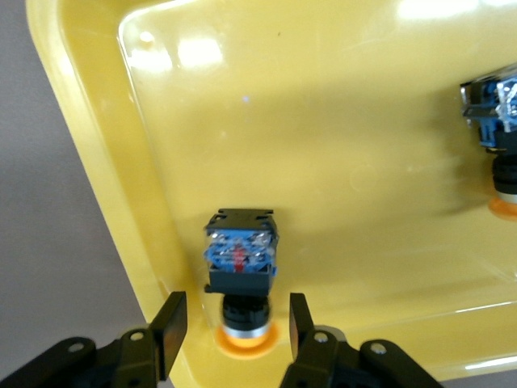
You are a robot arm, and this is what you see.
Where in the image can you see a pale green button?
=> No pale green button in view, so I can't say.
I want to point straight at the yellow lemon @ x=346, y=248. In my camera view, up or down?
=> I don't see the yellow lemon anywhere in the frame.
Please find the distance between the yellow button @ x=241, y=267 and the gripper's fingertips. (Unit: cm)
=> I estimate 2.2 cm.
